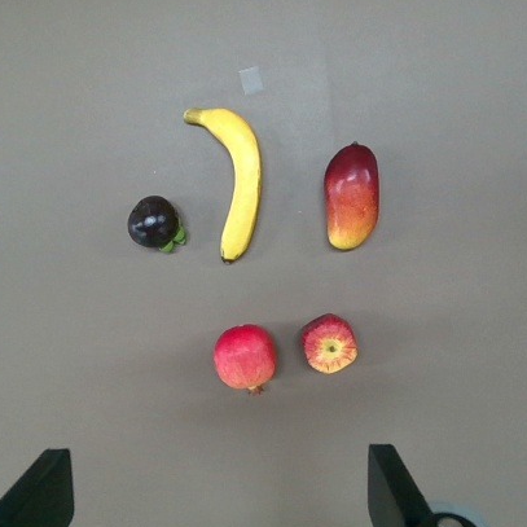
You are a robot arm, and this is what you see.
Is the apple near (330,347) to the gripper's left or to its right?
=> I'm going with right.
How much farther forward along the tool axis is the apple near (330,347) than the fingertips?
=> 41.5cm.
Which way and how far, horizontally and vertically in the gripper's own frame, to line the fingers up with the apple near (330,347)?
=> It's 9.7cm right and 6.6cm down in the gripper's frame.
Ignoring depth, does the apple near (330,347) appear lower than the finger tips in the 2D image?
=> No.
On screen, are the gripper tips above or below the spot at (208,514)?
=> The gripper tips appear above the spot at (208,514) in the picture.
